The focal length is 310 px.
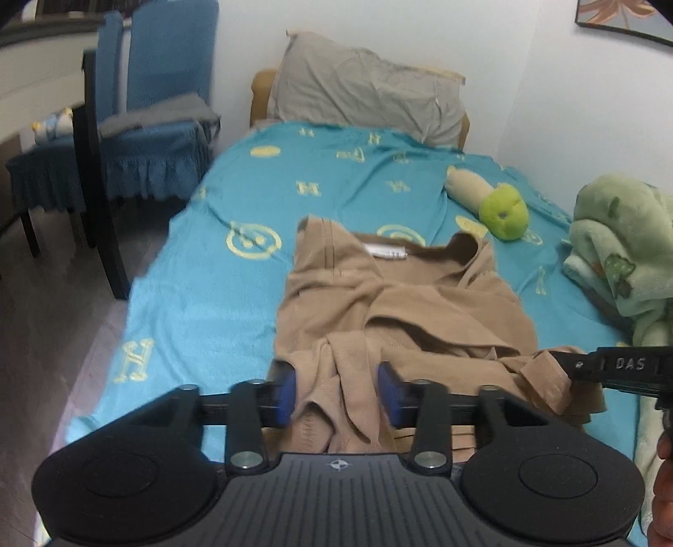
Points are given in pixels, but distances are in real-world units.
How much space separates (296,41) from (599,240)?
1029 millimetres

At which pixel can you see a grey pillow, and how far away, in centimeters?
(366, 105), 87.7 centimeters

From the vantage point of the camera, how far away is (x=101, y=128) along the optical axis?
0.655 m

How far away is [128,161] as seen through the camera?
0.728 meters

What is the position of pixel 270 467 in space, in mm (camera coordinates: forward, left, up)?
(59, 15, -37)

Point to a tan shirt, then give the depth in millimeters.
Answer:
(404,303), 238 millimeters

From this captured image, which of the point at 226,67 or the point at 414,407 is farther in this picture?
the point at 226,67

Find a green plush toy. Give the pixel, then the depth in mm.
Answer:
(501, 211), 519 mm

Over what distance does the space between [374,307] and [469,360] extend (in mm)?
79

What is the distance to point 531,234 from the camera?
589 mm

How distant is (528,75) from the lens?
0.933 meters

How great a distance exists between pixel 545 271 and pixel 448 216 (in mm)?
205

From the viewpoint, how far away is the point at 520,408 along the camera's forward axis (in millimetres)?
80

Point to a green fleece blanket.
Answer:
(623, 253)

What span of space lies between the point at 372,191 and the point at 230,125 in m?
0.881

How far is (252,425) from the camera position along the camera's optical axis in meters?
0.073

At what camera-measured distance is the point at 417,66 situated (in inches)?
36.77

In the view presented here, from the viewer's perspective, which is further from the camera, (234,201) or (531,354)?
(234,201)

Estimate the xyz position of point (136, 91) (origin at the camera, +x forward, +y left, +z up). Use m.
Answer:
(0.843, 0.804, 0.795)

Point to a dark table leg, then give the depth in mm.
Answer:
[100, 181], 546 mm

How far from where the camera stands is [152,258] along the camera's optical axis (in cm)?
91.7

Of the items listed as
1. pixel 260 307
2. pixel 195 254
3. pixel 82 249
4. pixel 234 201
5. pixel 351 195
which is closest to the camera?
pixel 260 307

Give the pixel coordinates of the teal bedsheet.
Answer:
[235, 303]
